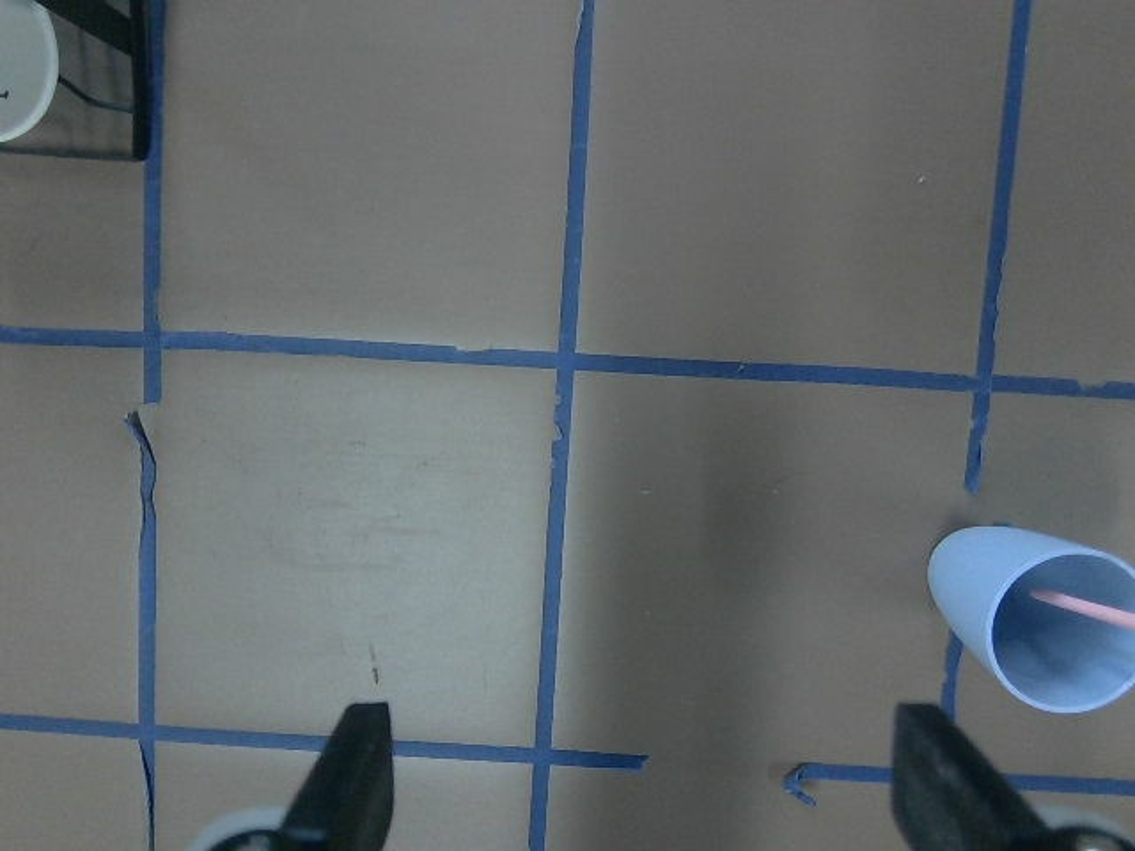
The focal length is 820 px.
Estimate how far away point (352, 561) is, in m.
0.487
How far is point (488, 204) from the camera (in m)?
0.468
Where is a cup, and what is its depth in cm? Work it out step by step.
Position in the image: (1061, 660)
Opposite edges: (1032, 532), (1032, 704)
Size in the image = 704 - 532 = 172 px
True size ~ 8.2 cm
Depth = focal length * true size / size in the image = 820 * 8.2 / 172 = 39.1 cm
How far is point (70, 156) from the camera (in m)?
0.465
